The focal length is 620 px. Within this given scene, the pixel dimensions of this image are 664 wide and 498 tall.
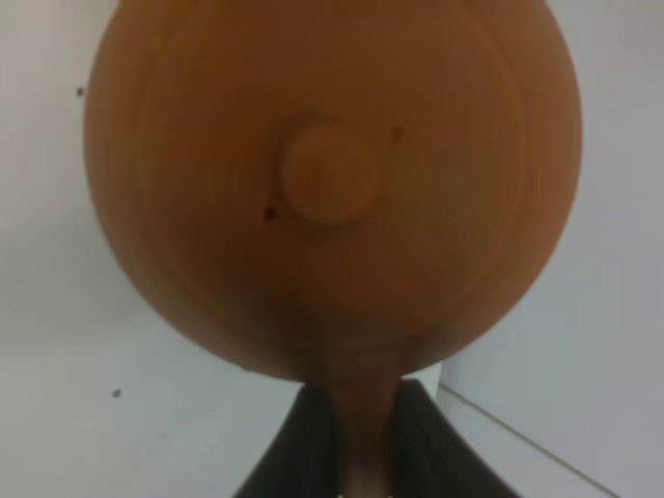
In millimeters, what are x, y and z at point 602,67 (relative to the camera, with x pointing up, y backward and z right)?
(91, -313, 135)

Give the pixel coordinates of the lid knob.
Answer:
(329, 174)

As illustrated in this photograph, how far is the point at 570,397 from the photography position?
379 millimetres

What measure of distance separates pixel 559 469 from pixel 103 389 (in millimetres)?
311

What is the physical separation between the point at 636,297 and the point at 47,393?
291 mm

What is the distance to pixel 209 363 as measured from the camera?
0.225 meters

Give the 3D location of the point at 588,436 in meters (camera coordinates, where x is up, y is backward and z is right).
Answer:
(-0.110, -0.378, 0.155)

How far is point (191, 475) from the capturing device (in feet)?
0.798

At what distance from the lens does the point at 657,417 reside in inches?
13.74

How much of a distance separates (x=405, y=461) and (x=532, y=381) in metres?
0.324

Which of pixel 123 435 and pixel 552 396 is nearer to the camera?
pixel 123 435

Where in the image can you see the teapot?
[208,157]

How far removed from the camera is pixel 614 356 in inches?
13.97

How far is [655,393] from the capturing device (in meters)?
0.346

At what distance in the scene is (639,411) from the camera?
35.4 centimetres

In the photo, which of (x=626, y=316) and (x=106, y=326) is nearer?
(x=106, y=326)

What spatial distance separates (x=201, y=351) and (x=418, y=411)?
0.133m

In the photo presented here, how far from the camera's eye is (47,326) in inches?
6.71

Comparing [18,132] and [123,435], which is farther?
[123,435]

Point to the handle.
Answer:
[356, 390]
